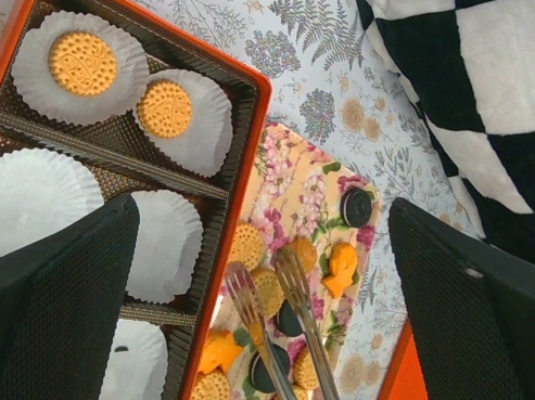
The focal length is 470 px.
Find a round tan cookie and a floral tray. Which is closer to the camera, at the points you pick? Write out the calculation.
Round tan cookie: at (81, 59), depth ≈ 34.6 cm
Floral tray: at (298, 183), depth ≈ 50.4 cm
Comparison: 34.6 < 50.4
Closer: round tan cookie
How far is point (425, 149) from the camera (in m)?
0.674
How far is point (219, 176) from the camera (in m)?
0.410
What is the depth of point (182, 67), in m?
0.401
